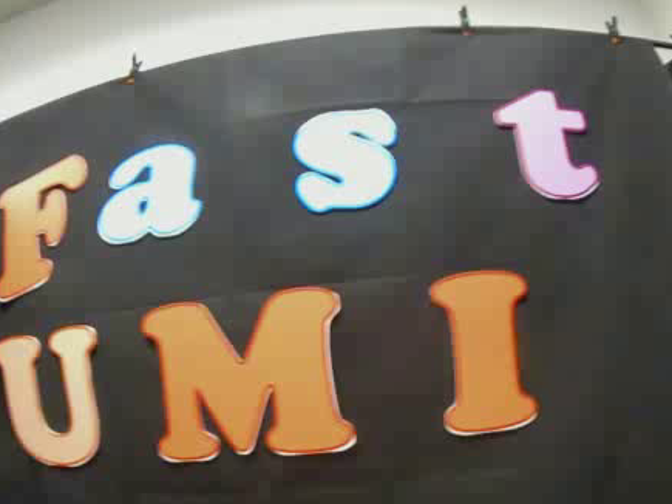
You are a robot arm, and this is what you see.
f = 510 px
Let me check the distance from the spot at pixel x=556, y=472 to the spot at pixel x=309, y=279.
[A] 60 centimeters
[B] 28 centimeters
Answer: [A]
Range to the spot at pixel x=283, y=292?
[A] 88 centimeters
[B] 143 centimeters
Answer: [A]
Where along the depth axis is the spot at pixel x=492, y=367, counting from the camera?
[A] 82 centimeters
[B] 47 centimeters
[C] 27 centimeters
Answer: [A]
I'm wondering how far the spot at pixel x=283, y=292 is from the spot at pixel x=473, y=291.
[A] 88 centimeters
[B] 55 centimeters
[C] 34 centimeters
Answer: [C]
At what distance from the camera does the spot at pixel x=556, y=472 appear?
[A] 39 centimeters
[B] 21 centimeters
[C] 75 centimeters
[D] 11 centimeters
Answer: [C]
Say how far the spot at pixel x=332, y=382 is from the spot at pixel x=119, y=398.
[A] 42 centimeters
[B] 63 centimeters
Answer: [A]
